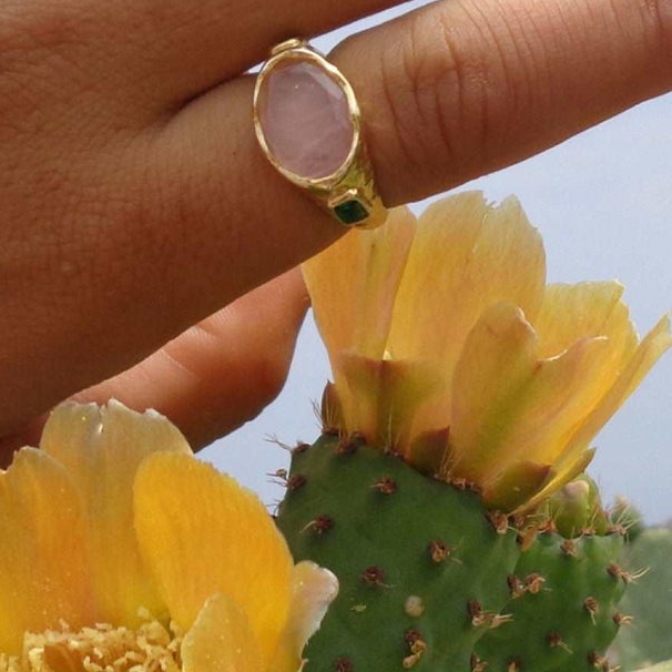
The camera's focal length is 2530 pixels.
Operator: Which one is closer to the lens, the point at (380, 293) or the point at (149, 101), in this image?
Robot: the point at (380, 293)
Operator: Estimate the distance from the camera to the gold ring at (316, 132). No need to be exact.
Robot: 30 centimeters
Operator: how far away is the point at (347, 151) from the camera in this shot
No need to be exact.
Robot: 30 centimeters
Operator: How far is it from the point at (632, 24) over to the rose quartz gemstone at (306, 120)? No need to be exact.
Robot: 4 centimeters
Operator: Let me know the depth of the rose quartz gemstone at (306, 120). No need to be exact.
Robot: 30 centimeters
